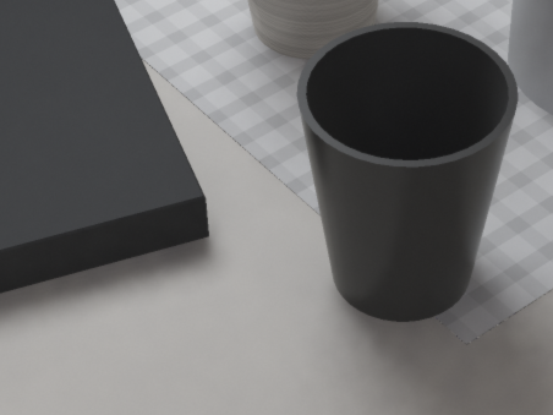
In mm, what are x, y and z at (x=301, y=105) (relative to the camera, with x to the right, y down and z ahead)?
(8, -33, 527)

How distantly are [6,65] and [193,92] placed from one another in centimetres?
7.5

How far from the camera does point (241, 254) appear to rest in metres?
0.599

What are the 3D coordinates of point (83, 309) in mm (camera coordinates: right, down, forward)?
(-68, 36, 582)

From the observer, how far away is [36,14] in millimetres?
668

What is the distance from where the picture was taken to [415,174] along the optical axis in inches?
20.00

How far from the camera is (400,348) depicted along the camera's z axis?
1.853 feet

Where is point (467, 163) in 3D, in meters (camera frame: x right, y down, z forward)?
(0.060, -0.014, 0.511)

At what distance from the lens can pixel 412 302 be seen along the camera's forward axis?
1.849ft

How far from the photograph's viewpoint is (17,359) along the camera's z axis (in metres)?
0.567

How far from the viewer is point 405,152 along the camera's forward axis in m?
0.585

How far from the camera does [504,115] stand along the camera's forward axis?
52.1 centimetres

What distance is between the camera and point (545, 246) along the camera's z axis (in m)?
0.596
